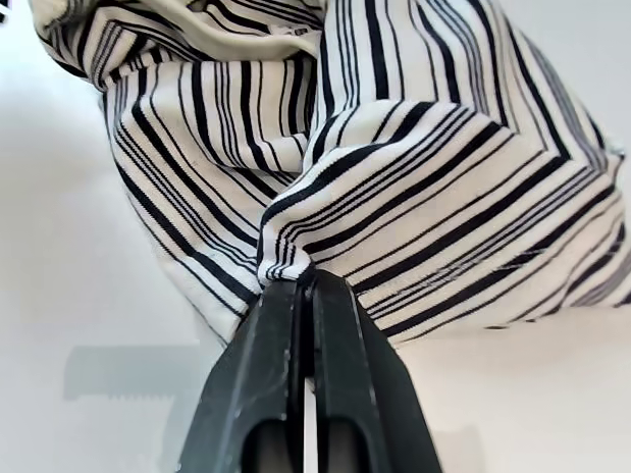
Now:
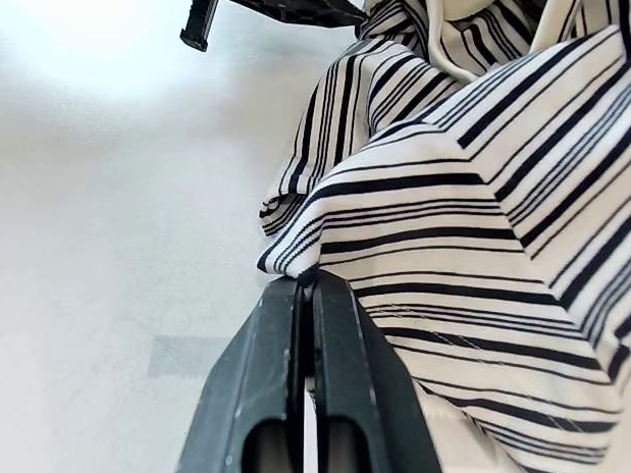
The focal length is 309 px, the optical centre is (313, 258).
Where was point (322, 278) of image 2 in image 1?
on the gripper
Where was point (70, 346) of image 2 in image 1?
out of view
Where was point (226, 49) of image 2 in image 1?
out of view
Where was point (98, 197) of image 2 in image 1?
out of view
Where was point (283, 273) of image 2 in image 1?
on the gripper
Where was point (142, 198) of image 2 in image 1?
out of view
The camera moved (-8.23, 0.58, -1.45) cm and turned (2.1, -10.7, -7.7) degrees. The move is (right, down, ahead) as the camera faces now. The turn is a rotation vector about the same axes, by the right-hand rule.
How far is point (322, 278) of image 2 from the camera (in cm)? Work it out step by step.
Match in image 1: it moves with the camera, so can't triangulate
Depth by eye: about 8.5 cm
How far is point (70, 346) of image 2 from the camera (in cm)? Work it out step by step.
Match in image 1: out of view, so can't triangulate
Depth by eye: about 13.4 cm
